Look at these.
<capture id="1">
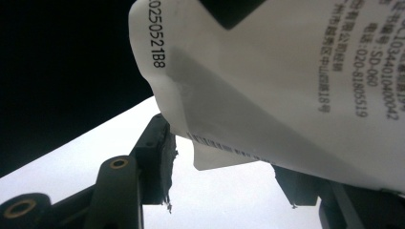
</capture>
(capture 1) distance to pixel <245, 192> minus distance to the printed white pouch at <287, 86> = 0.176 metres
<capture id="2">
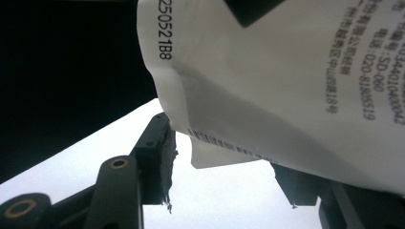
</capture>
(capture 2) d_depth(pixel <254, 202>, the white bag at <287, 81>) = 0.173 metres
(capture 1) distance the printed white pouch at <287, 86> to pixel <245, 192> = 0.201 metres
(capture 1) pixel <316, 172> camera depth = 0.060 metres
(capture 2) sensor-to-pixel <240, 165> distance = 0.283 metres
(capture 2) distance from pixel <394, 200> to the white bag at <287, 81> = 0.041 metres
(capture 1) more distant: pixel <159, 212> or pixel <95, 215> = pixel <159, 212>
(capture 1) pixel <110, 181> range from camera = 0.060 metres
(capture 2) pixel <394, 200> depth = 0.052 metres
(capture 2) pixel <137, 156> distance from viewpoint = 0.074 metres
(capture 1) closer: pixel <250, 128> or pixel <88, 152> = pixel <250, 128>
